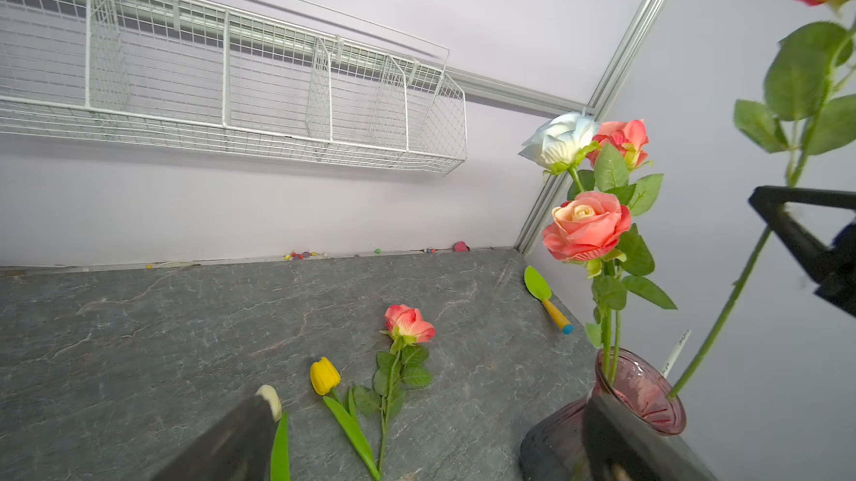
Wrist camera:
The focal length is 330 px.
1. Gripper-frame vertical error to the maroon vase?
0.350 m down.
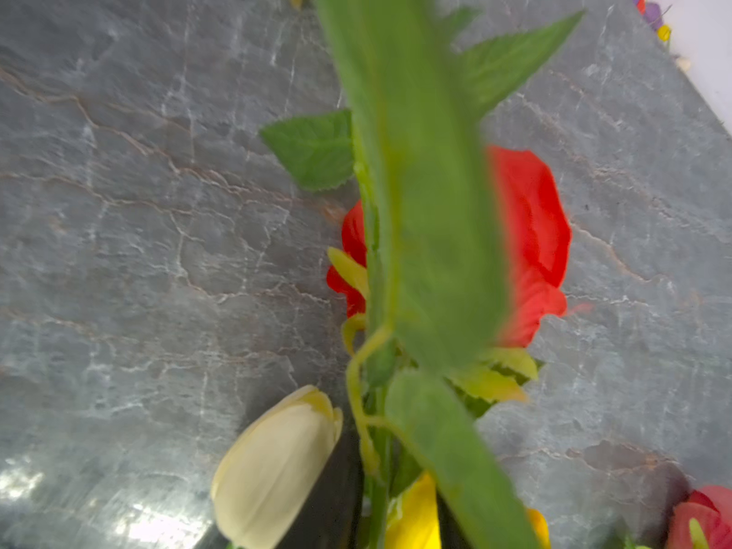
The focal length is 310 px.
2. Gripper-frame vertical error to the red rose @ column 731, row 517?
0.103 m down.
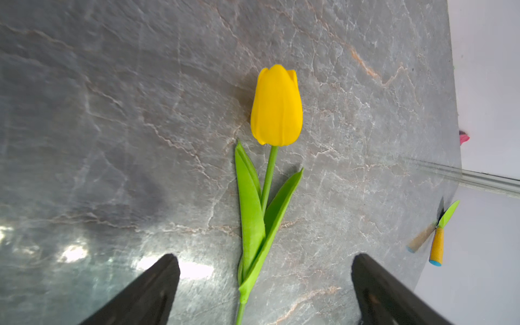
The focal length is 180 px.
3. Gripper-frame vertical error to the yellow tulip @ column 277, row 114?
0.063 m up.
